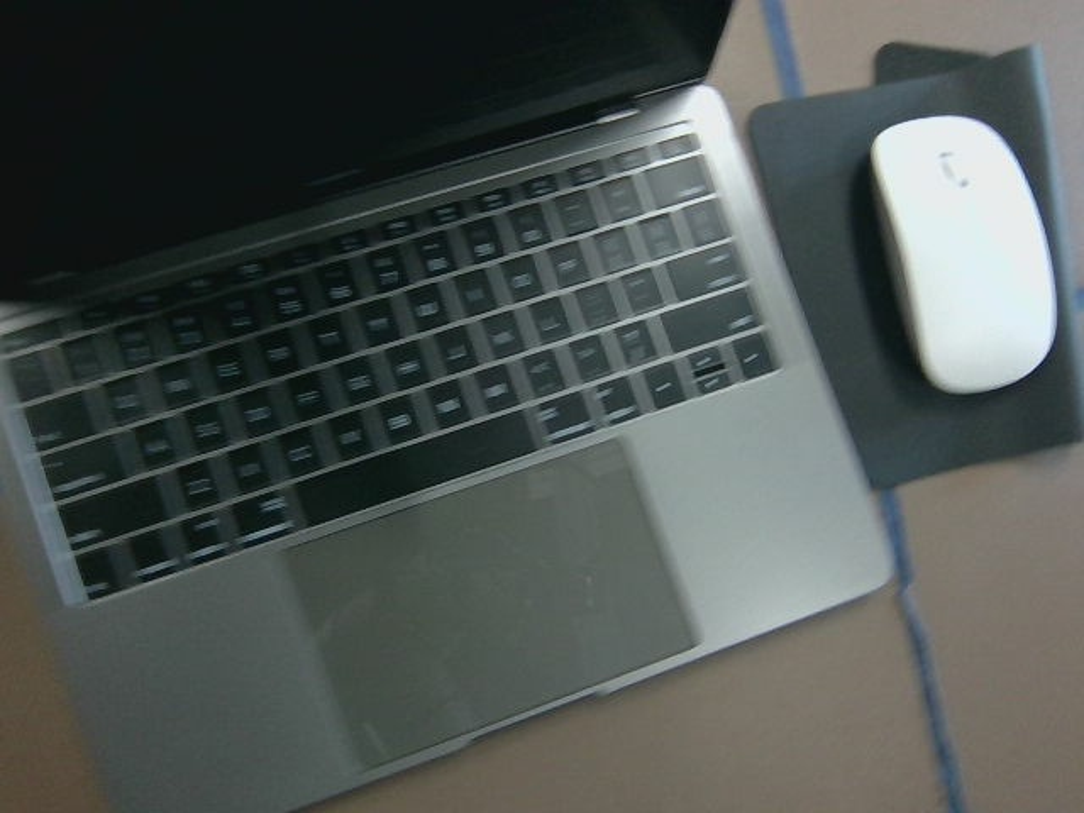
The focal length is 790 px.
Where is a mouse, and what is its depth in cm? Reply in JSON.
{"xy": [957, 212], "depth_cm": 31.8}
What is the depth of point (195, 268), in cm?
30.2
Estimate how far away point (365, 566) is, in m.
0.300
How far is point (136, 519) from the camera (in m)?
0.292
